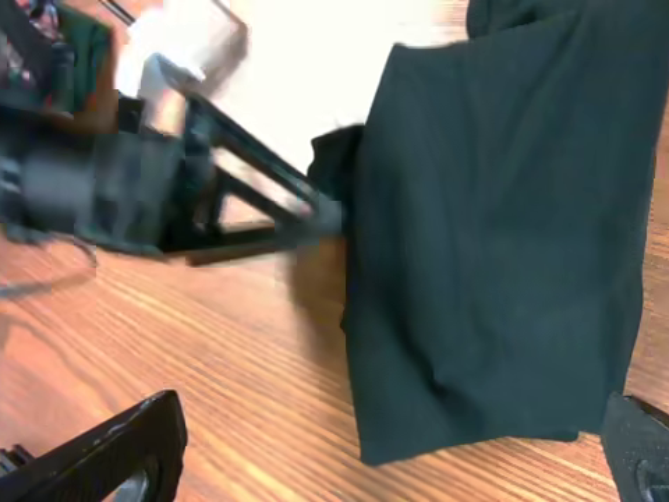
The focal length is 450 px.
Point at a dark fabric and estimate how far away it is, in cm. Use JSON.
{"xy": [496, 173], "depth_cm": 25.4}
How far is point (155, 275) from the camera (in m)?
0.402
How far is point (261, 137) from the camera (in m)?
0.353
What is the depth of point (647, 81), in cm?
22.4
